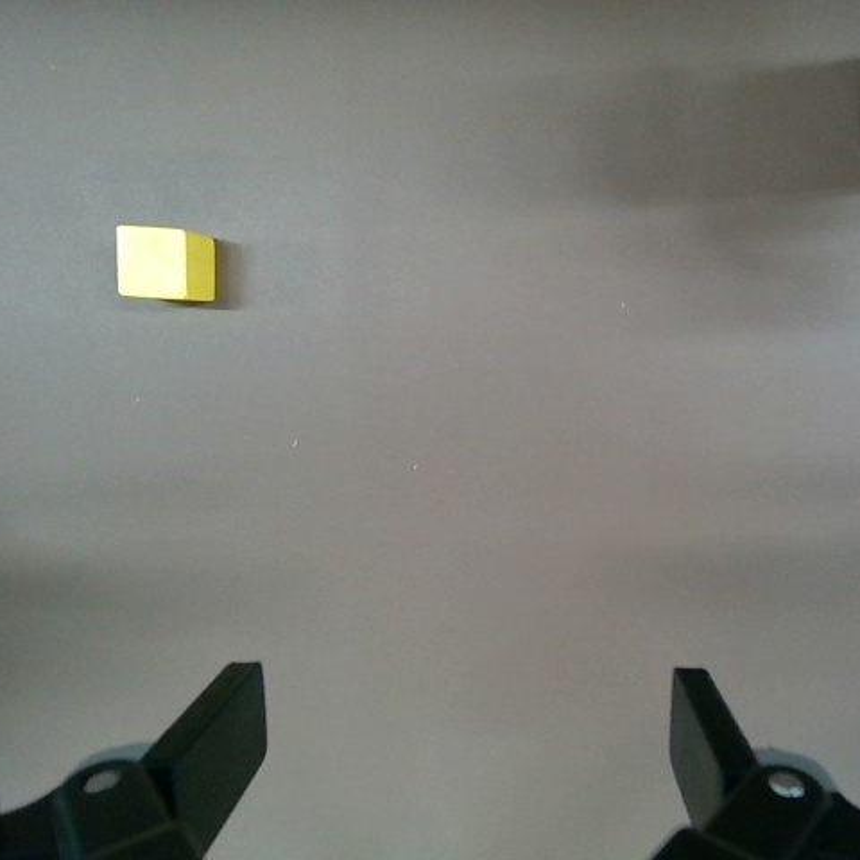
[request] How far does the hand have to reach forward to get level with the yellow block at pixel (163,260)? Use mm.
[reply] 342mm
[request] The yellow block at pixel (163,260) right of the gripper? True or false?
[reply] False
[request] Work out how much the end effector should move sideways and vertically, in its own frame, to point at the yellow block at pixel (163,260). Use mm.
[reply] Left 237mm / up 143mm
